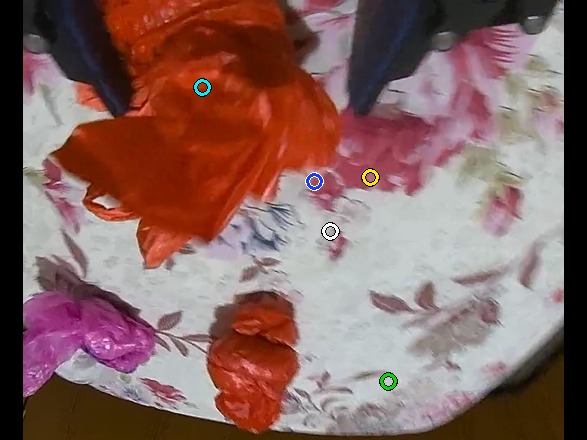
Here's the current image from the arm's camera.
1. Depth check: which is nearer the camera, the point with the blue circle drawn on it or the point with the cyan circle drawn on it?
The point with the cyan circle drawn on it.
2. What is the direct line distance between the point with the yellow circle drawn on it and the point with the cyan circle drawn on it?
They're about 94 mm apart.
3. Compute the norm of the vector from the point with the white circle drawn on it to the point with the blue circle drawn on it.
It's about 32 mm.
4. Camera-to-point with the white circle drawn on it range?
I'd estimate 176 mm.
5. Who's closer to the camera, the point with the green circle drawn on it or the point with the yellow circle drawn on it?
Looks like the point with the yellow circle drawn on it.
